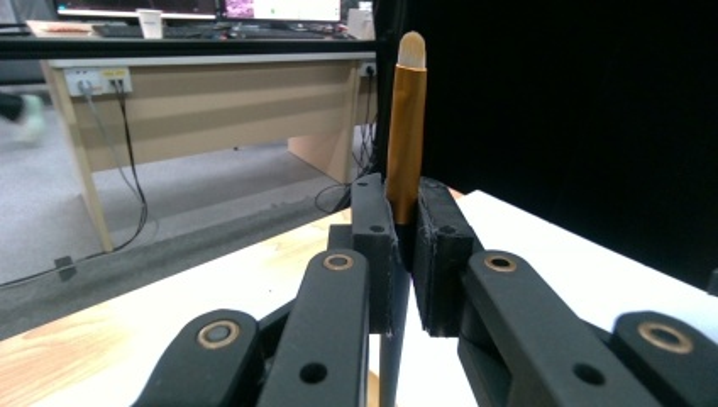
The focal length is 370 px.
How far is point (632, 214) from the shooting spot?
919 mm

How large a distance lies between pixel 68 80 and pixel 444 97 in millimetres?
1190

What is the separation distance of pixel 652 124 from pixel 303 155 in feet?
5.830

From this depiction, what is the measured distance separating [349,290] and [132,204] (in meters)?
1.950

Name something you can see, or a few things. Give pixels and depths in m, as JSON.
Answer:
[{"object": "slim brown stick", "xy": [405, 128], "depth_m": 0.091}]

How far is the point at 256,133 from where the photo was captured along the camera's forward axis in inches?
62.83

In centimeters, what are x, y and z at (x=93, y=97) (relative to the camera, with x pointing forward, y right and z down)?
(116.7, -84.5, -33.7)

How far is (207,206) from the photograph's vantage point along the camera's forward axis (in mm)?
1751

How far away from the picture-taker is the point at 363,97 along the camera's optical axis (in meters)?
1.863

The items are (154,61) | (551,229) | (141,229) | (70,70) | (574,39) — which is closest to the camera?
(551,229)

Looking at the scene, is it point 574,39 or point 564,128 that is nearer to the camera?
point 574,39

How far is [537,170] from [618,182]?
208 millimetres

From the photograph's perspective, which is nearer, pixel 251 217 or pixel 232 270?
pixel 232 270

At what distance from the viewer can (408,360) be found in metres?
0.314

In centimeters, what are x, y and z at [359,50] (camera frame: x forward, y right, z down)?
(130.9, 1.0, -54.5)

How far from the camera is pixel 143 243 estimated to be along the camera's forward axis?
4.845 feet

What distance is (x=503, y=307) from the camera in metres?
0.061

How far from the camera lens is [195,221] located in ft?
5.360
